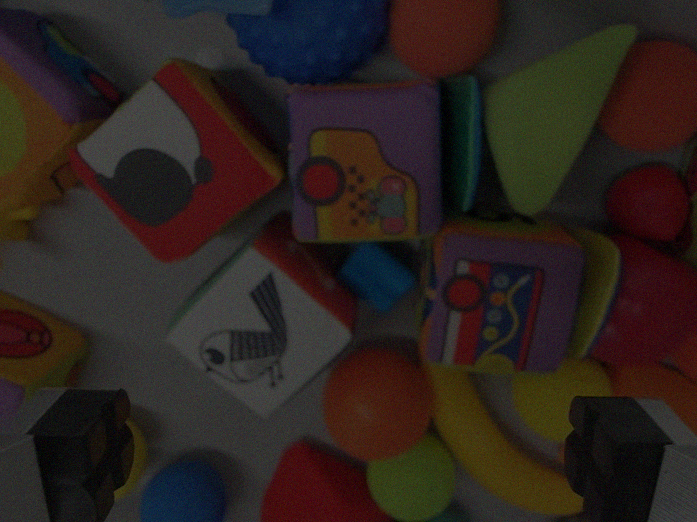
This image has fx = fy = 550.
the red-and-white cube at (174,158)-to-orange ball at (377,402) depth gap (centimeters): 6.0
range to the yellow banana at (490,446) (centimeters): 37.9
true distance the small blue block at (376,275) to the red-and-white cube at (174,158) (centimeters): 13.9
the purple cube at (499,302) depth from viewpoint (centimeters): 30.0
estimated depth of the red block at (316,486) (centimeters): 39.4
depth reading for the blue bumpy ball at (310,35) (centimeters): 26.4
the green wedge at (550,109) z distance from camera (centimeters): 27.0
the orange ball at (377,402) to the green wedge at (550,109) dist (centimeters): 19.4
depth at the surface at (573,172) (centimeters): 35.4
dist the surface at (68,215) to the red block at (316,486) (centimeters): 25.4
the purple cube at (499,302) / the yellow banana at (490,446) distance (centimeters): 13.1
